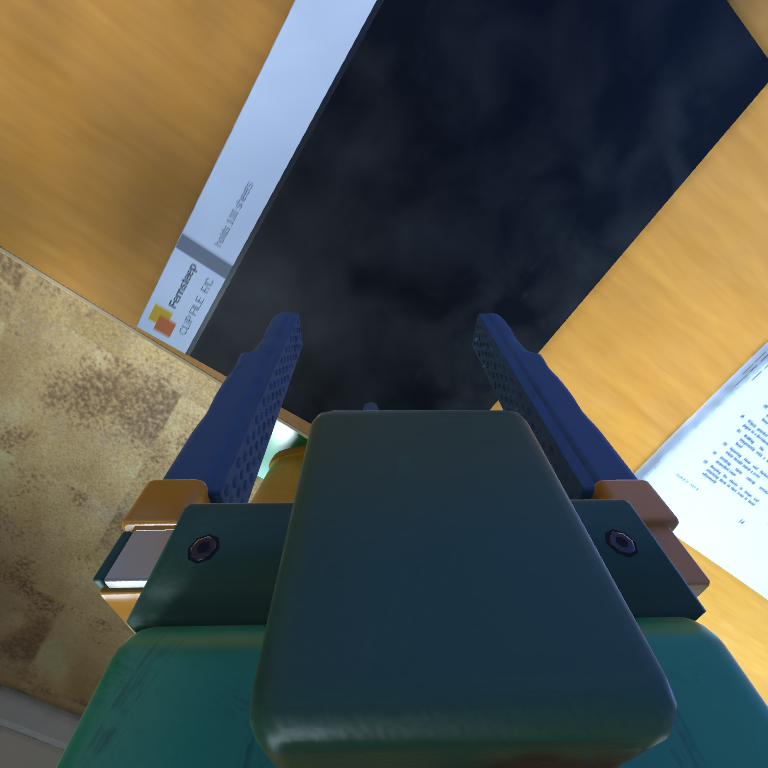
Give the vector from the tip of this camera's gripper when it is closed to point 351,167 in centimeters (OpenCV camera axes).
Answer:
(-2.2, -10.4, 4.7)

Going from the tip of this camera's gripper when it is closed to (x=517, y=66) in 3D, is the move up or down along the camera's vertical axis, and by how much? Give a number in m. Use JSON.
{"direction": "up", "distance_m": 0.155}

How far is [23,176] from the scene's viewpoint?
234 mm

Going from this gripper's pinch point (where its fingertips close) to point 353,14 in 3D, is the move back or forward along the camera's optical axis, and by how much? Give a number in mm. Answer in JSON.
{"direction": "forward", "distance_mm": 22}

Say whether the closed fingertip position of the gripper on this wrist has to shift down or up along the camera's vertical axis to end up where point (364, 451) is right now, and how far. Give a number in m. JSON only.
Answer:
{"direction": "down", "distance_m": 0.034}

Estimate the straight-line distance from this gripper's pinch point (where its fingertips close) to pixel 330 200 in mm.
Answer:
108

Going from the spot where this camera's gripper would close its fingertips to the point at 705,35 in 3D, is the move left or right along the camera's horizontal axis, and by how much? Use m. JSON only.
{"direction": "right", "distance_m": 0.182}

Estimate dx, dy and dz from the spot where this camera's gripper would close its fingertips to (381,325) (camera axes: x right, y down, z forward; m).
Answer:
(-0.004, -0.015, 0.082)

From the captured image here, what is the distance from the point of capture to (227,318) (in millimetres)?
239

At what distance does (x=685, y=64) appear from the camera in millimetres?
208

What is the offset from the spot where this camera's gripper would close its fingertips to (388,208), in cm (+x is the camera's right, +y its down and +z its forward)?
(0.1, -8.4, 5.6)

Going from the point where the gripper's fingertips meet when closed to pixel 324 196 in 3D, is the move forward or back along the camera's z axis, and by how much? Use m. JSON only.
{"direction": "forward", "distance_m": 0.051}

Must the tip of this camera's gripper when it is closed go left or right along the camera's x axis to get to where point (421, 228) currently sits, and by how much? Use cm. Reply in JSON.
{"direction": "right", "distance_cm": 2.2}

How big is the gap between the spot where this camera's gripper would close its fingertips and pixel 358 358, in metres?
0.092

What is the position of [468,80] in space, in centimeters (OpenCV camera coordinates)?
(4.8, -17.3, 20.3)

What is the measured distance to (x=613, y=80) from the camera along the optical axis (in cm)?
20.8

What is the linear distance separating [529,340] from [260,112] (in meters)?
0.222

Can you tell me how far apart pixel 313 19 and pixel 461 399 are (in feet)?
0.794

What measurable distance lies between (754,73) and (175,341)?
39.6 centimetres

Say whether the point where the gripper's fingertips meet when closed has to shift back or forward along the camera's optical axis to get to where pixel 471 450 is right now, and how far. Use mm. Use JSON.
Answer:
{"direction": "back", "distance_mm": 122}
